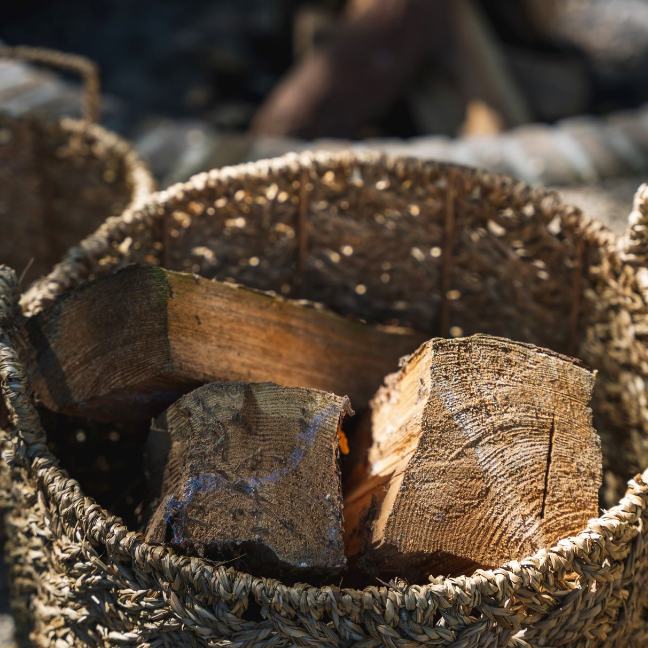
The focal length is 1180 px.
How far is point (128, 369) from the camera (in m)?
0.747
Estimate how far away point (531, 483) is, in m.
0.691
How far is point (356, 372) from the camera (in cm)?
89.1
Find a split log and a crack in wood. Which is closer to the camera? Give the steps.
Split log: at (194, 344), depth ≈ 76.9 cm
Crack in wood: at (549, 464), depth ≈ 69.9 cm
Depths: 69.9 < 76.9
Closer to the camera: crack in wood
